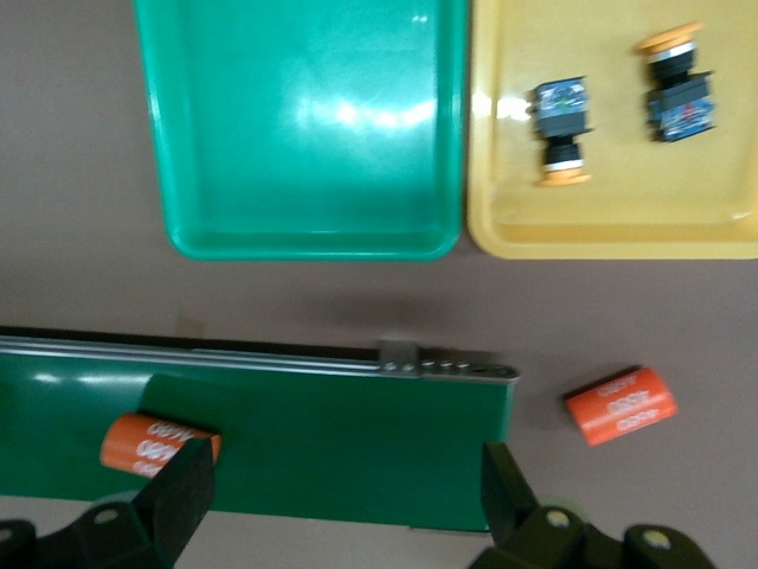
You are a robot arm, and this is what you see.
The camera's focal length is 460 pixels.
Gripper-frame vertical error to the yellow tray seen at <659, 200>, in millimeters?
106 millimetres up.
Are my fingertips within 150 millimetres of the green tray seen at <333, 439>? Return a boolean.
False
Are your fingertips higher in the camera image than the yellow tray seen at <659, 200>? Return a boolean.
False.
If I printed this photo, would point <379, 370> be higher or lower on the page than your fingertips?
Higher.
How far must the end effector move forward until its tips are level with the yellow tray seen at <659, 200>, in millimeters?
Roughly 238 millimetres.
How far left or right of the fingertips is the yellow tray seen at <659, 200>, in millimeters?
251 millimetres right.
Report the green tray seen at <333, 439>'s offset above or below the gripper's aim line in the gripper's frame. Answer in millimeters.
98 millimetres down.
